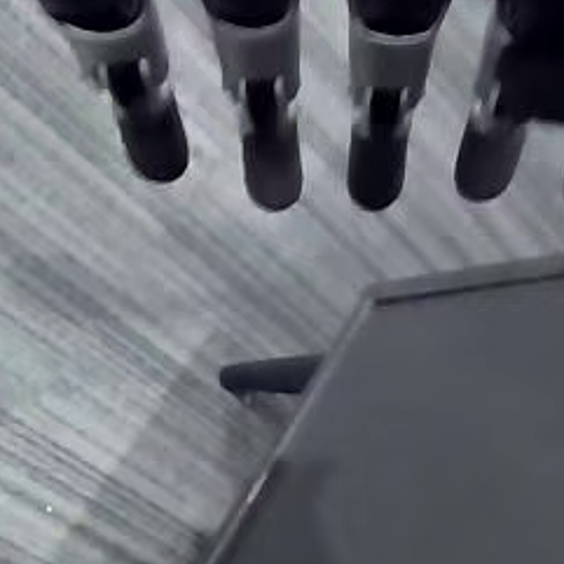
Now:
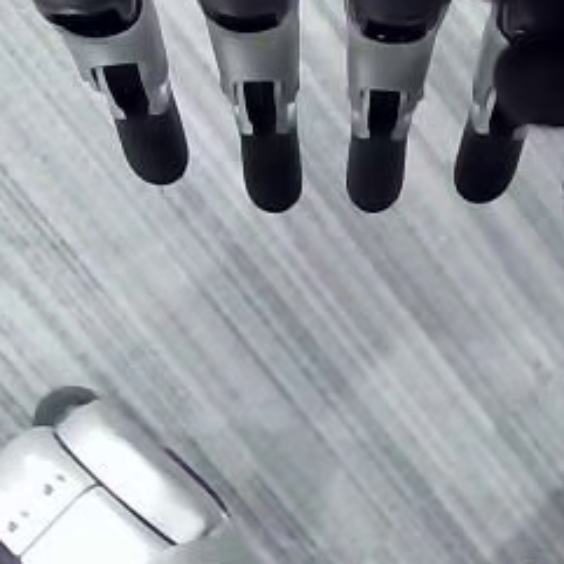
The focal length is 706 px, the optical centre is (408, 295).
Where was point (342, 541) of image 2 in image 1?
[7, 381]
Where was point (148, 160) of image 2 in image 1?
on the gripper
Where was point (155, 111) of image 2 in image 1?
on the gripper
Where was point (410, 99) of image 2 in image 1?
on the gripper
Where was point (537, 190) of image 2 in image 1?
out of view
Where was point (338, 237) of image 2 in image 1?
out of view
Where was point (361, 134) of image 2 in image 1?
on the gripper
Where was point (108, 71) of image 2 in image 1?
on the gripper
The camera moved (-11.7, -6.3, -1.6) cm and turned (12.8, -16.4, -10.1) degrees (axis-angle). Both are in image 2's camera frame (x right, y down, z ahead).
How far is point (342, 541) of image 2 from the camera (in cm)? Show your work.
Same point in image 1: (7, 381)
Lens distortion: small
Without the rotation = (7, 381) rotated by (-12.8, 16.4, 10.1) degrees = (211, 478)
Parallax in x = 211 - 342 = -131 px
Pixels from centre = 211 - 408 = -197 px
Depth = (focal length × move right - pixels from centre × move ahead) / parallax = (706 × (-11.7) - (-197) × (-1.6)) / (-131) = (-8260.2 - 315.2) / (-131) = -8575.4 / (-131) = 65.5 cm
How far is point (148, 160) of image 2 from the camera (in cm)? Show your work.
Same point in image 1: it moves with the camera, so can't triangulate
Depth by eye ≈ 17.7 cm
